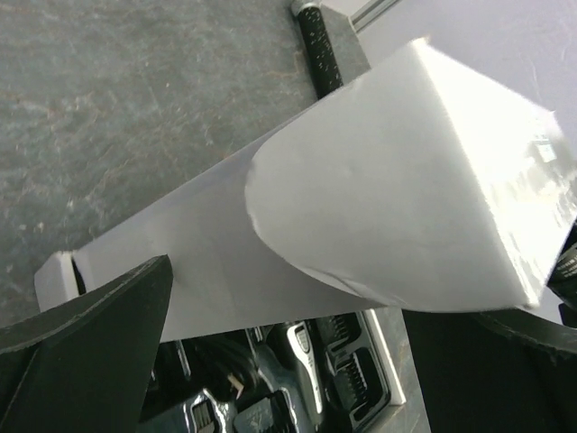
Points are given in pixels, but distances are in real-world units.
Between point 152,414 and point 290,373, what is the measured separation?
0.385 feet

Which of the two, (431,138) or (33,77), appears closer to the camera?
(431,138)

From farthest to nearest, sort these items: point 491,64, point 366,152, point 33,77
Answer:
point 491,64
point 33,77
point 366,152

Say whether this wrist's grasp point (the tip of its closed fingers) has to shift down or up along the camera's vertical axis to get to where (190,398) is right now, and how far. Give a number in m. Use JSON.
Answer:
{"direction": "down", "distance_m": 0.093}

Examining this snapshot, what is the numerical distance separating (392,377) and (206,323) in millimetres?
293

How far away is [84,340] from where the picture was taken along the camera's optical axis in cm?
8.5

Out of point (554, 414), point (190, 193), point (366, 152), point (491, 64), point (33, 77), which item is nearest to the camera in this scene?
point (554, 414)

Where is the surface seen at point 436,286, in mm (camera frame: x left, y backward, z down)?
(-31, -82, 15)

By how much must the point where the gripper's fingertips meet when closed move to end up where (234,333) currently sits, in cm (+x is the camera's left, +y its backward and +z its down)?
(3.8, -13.7, 6.7)

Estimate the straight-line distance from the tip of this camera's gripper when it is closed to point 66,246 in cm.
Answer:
19.5

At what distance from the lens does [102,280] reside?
195 mm

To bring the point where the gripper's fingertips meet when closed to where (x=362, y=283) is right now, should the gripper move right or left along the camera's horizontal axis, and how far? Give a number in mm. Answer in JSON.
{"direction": "right", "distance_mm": 19}

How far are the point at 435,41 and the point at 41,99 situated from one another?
69.9cm

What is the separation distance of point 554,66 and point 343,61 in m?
0.35

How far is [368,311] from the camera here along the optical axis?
39.4 cm

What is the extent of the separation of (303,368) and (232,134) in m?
0.25

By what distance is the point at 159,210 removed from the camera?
0.16 m

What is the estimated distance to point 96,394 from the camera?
0.294 feet

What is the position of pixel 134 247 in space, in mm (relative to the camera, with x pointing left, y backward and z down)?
(67, -171, 14)

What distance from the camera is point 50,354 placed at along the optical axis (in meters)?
0.07

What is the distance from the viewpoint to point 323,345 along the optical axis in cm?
34.5

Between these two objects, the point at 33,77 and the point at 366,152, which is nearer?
the point at 366,152

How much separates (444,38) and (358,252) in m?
0.79

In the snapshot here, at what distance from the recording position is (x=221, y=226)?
135mm

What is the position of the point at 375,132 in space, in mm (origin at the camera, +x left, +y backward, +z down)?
(-19, -85, -18)

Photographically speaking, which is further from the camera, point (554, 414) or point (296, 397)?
point (296, 397)

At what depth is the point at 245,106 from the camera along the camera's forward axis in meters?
0.46
